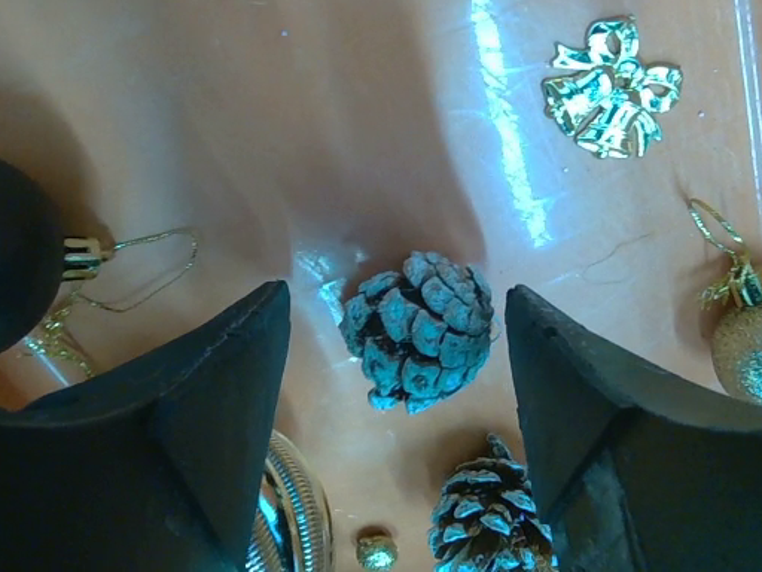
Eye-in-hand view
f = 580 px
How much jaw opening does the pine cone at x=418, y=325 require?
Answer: About 1.4in.
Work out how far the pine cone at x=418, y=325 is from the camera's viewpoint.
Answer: Roughly 5.3in.
